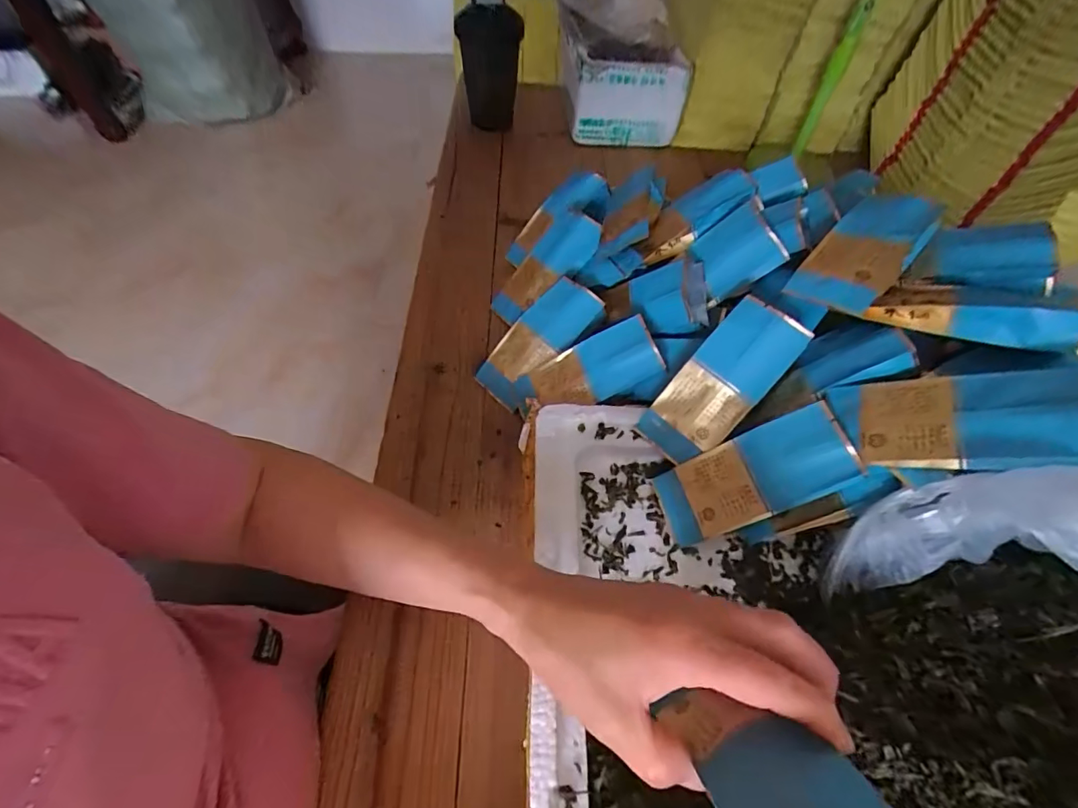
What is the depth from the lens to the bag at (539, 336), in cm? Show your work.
Opposite edges: (585, 287), (491, 395)
True size parallel to the image plane ≈ 12.8 cm
Apparent size = √((585 - 491)² + (395 - 287)²) = 143 px
Focal length ≈ 490 px
Distance from the camera = focal length · true size / apparent size = 490 · 12.8 / 143 = 43.9 cm
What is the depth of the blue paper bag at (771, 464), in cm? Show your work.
Opposite edges: (666, 519), (848, 438)
True size parallel to the image plane ≈ 13.7 cm
Apparent size = √((848 - 666)² + (519 - 438)²) = 199 px
Distance from the camera = focal length · true size / apparent size = 490 · 13.7 / 199 = 33.7 cm
